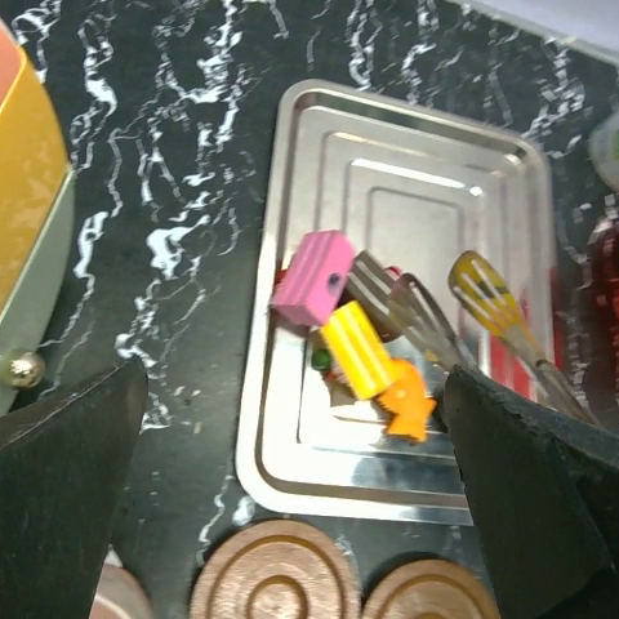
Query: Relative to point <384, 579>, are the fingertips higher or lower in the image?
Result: Higher
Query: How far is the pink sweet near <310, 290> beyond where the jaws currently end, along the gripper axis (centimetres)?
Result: 14.8 centimetres
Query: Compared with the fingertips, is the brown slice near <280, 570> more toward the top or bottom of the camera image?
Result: Bottom
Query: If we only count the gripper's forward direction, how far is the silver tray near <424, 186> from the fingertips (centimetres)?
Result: 28.9 centimetres
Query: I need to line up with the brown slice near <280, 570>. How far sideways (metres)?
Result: 0.010 metres to the left
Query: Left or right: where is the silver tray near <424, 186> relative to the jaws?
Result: Right
